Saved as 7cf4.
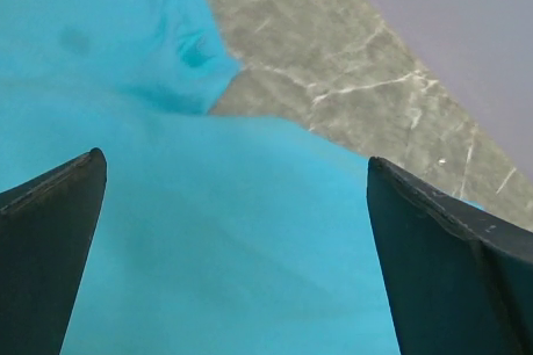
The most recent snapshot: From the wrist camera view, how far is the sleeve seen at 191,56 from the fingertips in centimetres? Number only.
27.2
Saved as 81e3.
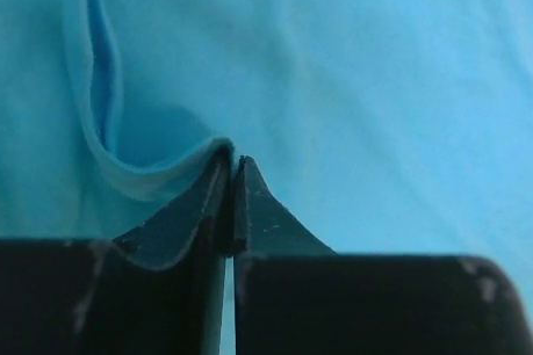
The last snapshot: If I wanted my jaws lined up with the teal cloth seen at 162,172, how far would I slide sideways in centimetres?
left by 2.6
